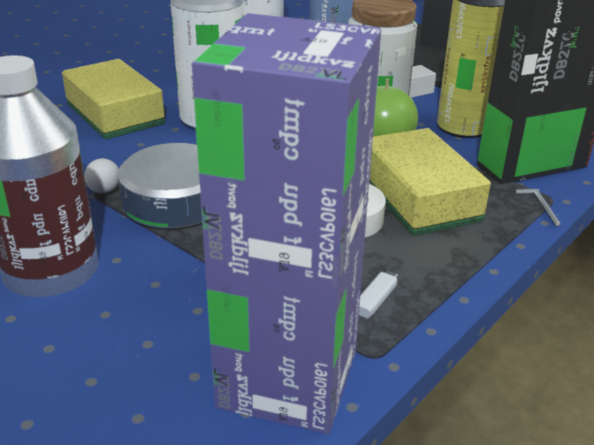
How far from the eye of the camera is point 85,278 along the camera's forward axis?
0.517 metres

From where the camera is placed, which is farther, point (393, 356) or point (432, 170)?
point (432, 170)

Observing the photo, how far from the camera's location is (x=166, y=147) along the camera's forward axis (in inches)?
23.98

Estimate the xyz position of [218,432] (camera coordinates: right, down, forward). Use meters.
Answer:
(-0.043, 0.116, 0.409)

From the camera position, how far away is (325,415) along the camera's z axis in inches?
15.75

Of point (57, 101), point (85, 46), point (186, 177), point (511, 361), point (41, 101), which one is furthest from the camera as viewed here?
point (511, 361)

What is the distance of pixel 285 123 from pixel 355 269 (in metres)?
0.118

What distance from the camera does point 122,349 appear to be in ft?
1.518

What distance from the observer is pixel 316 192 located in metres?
0.325

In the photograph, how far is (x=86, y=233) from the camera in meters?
0.506

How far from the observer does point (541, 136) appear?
0.622 meters

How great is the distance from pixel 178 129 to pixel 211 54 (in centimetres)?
41.2

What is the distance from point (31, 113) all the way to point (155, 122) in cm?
27.2

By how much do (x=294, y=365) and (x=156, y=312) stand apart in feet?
0.464

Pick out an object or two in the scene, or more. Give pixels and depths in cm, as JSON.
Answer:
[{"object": "box", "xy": [285, 209], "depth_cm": 33.5}, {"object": "can", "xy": [162, 186], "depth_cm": 55.6}, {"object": "sponge", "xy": [427, 182], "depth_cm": 56.2}, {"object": "hex key", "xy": [541, 200], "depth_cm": 60.9}]

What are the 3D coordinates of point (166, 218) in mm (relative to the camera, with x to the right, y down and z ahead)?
(-99, -3, 560)

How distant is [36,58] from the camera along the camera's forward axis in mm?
867

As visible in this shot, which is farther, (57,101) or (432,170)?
(57,101)
